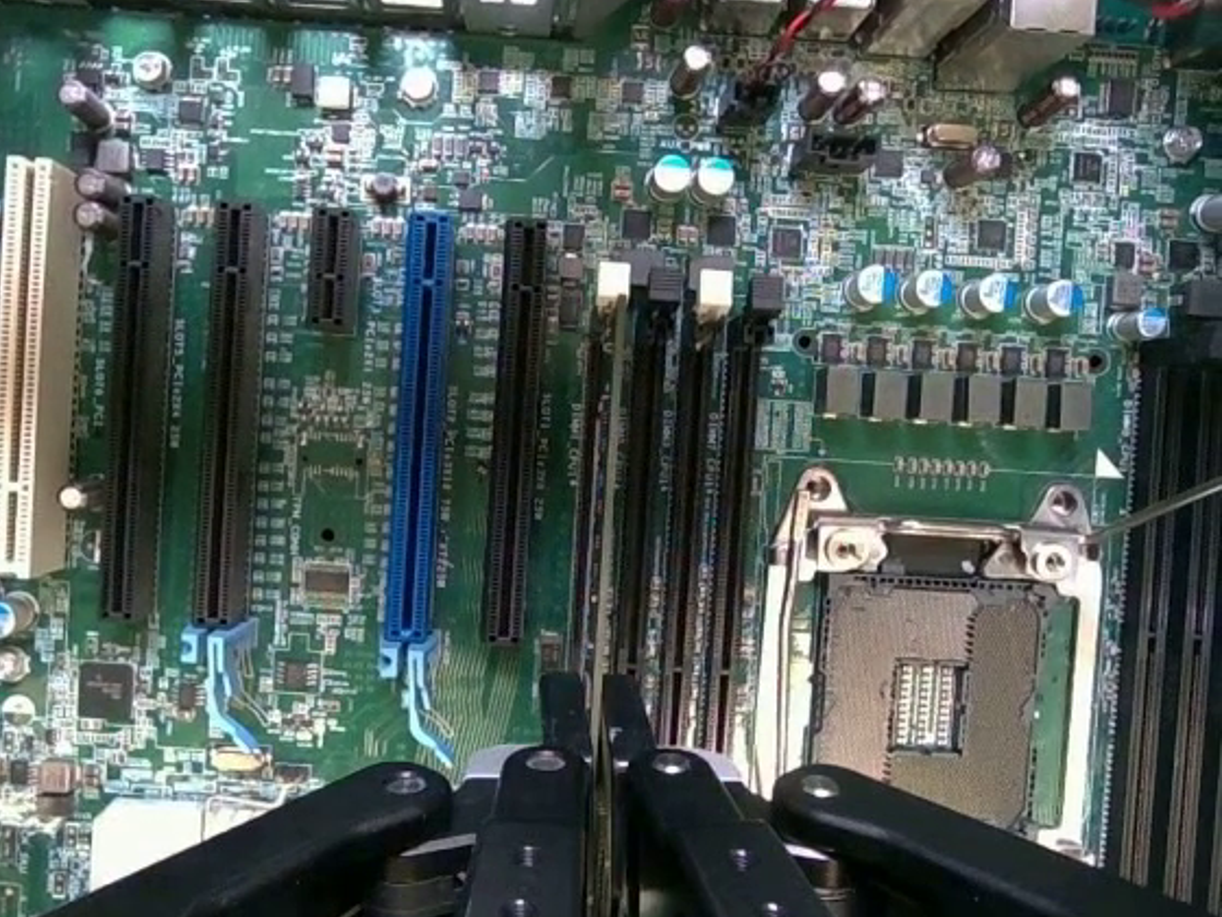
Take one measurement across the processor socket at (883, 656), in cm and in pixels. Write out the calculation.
Real size ≈ 7.7 cm
Endpoints: (757, 649), (1095, 670)
Size in the image = √((1095 - 757)² + (670 - 649)²) = 339 px
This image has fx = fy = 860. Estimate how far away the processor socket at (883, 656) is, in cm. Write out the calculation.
Depth = focal length × real size / size in the image = 860 × 7.7 / 339 = 19.5 cm
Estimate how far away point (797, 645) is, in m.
0.190
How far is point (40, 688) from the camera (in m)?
0.190
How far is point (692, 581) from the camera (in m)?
0.188
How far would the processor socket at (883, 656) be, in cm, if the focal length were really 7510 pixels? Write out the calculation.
Depth = focal length × real size / size in the image = 7510 × 7.7 / 339 = 170.6 cm
